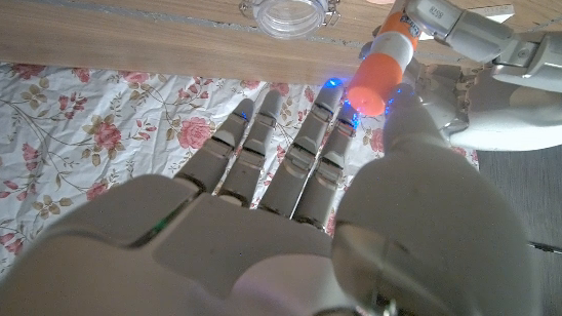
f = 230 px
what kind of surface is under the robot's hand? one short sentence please it's a white cloth with a pink and red floral print, next to a strip of bare wood.
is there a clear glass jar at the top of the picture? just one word yes
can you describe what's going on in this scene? a grey robot hand is stretched out in the foreground, with small blue lights glowing near its fingertips. another robotic hand at the upper right seems to be holding an orange and white cylinder close to it. a clear jar sits on the wood behind them.
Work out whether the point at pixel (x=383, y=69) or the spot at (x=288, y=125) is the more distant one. The spot at (x=288, y=125).
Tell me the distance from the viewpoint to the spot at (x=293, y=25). 238 millimetres.
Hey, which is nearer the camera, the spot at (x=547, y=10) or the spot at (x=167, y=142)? The spot at (x=547, y=10).
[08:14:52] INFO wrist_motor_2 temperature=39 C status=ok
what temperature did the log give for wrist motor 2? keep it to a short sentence the log gave 39 c for wrist motor 2.
